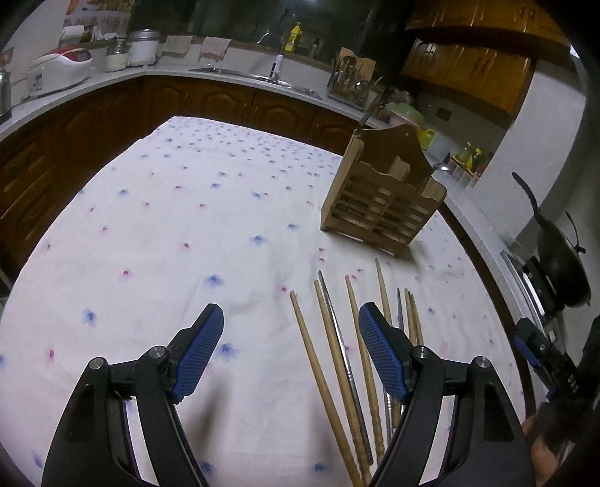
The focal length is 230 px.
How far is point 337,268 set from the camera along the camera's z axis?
28.6 cm

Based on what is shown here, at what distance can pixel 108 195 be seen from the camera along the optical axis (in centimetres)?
23.7

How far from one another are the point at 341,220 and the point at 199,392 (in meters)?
0.271

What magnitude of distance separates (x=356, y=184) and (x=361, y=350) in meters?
0.197

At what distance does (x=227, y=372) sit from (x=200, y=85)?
135.3 centimetres

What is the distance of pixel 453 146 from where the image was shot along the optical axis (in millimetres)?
1131

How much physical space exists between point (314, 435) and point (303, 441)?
0.037 feet

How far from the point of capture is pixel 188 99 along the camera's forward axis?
1027 mm

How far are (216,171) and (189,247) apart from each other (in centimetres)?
17.3

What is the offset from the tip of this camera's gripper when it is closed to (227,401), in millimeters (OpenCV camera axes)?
(-47, 84, 13)

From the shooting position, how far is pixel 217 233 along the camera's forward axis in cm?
26.2

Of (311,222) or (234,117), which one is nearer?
(311,222)

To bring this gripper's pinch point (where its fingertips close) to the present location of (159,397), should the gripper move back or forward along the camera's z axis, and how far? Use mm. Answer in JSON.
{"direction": "back", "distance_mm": 81}

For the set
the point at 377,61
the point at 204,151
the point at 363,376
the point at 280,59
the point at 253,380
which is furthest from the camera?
the point at 377,61

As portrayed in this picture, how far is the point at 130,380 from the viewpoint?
5.8 centimetres

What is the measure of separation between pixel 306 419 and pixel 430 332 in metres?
0.206

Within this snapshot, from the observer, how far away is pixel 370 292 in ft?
0.896

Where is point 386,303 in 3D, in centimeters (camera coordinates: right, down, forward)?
(12.1, 7.1, 26.4)

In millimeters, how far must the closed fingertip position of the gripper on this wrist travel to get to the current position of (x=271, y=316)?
88

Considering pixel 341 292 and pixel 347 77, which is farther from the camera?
pixel 347 77

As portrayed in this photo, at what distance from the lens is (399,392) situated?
6.0 cm

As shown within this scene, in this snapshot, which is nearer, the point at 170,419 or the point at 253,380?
the point at 170,419

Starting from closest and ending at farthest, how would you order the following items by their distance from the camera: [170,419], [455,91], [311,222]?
[170,419] → [311,222] → [455,91]

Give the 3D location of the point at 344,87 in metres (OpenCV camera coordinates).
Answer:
(0.380, -1.086, 1.284)

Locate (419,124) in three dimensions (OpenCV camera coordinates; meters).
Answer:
(0.973, -0.911, 1.350)

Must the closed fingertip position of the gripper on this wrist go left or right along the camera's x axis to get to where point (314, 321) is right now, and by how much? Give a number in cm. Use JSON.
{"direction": "right", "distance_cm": 2.6}

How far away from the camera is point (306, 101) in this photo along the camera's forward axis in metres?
1.074
